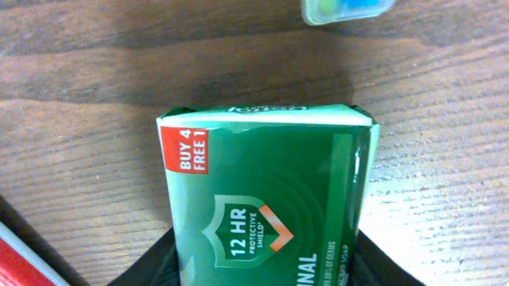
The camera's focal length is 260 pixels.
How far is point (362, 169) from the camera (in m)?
0.061
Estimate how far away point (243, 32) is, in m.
0.079
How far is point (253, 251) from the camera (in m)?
0.067
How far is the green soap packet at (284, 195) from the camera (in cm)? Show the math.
Actual size ≈ 4.8 cm
Edges: (170, 197), (362, 195)
Size in the image = √((362 − 170)² + (197 − 195)²) = 192 px
Distance from the camera = focal length × actual size ÷ size in the image = 260 × 4.8 ÷ 192 = 6.5 cm
